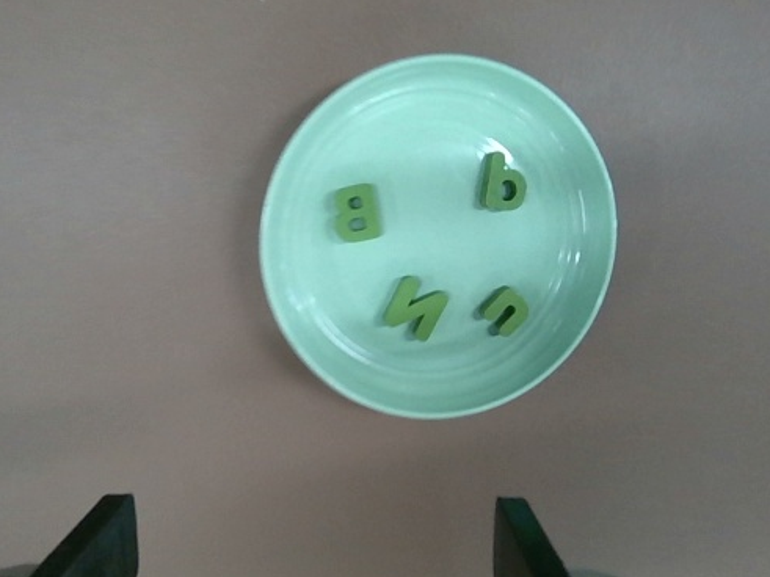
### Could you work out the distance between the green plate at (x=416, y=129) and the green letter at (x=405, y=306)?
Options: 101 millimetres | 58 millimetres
101 millimetres

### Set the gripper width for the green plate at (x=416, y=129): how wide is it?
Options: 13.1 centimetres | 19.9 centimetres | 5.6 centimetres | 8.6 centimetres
19.9 centimetres

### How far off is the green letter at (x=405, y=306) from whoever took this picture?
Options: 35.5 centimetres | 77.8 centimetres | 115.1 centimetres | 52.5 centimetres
35.5 centimetres

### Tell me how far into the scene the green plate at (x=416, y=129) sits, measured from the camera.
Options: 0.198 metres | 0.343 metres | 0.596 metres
0.343 metres

